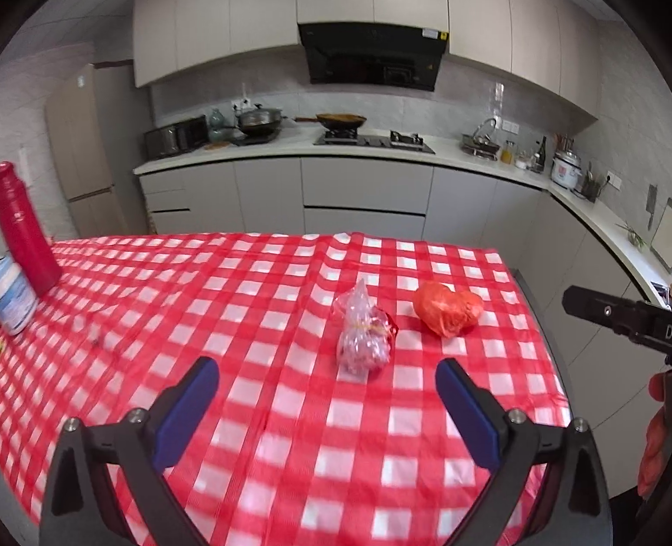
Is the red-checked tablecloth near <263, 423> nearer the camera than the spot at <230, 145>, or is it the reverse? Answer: the red-checked tablecloth near <263, 423>
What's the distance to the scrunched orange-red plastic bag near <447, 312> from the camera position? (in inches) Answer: 11.9 inches
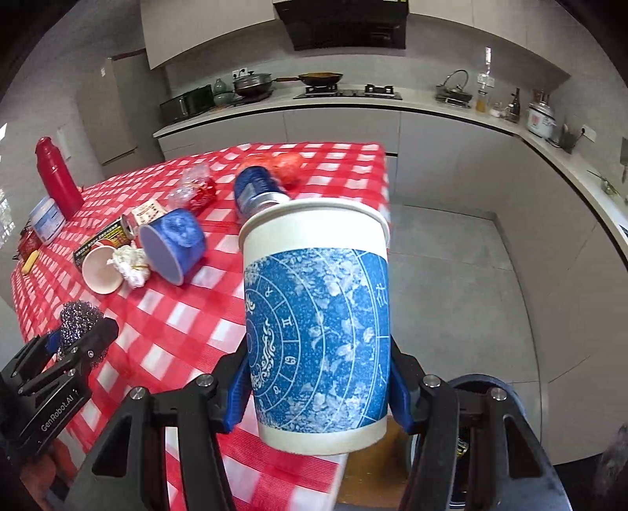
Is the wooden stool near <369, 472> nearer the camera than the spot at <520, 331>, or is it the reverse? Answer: the wooden stool near <369, 472>
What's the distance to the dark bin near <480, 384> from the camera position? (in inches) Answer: 12.5 inches
